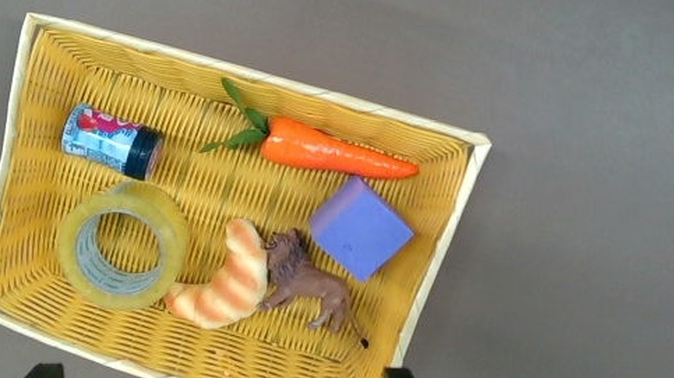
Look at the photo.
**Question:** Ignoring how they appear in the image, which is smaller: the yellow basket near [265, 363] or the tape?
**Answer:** tape

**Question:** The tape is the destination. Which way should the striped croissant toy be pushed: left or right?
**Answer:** left

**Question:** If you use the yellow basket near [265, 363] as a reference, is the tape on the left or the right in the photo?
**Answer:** left

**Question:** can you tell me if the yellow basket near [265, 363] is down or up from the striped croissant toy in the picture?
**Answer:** down

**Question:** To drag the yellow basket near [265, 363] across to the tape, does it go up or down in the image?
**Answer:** up

